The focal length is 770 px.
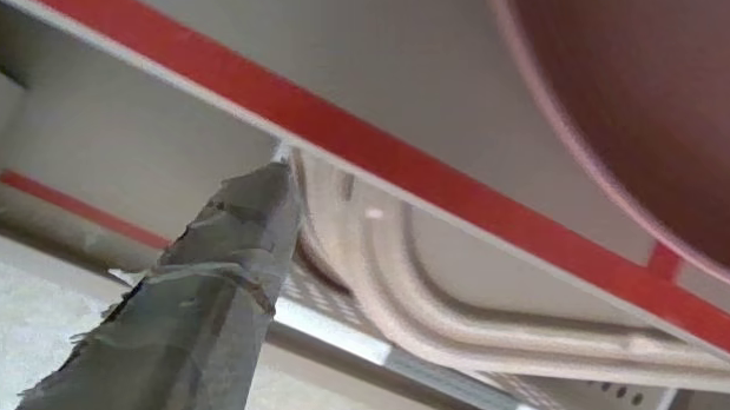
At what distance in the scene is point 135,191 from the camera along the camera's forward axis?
56.5 cm

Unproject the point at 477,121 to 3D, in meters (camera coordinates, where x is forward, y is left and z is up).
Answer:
(0.170, -0.025, 0.018)

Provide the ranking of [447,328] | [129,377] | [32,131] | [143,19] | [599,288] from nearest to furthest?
[129,377], [143,19], [599,288], [447,328], [32,131]

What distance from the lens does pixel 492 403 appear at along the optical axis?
40.4cm

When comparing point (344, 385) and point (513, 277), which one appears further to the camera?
point (344, 385)

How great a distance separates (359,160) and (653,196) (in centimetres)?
6.3

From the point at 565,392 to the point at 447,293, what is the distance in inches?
7.38

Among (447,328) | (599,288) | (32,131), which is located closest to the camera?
(599,288)

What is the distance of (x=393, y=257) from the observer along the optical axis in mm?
270

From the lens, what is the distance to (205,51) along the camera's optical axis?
0.519ft

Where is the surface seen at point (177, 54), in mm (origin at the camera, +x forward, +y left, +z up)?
(158, 34, 28)

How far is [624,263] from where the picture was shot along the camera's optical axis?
179 mm

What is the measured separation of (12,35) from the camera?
1.809 feet

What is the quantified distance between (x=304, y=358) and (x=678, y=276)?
1.301 ft

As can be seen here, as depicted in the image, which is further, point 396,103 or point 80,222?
point 80,222

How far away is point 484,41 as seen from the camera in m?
0.169

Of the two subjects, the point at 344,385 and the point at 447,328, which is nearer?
the point at 447,328

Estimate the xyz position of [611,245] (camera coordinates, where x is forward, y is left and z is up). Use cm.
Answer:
(17.8, -5.9, -1.0)

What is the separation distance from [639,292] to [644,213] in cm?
4.0

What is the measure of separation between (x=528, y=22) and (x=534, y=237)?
51mm

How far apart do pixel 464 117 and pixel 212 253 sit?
78 mm

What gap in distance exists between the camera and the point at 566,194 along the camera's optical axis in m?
0.175

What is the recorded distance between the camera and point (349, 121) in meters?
0.165
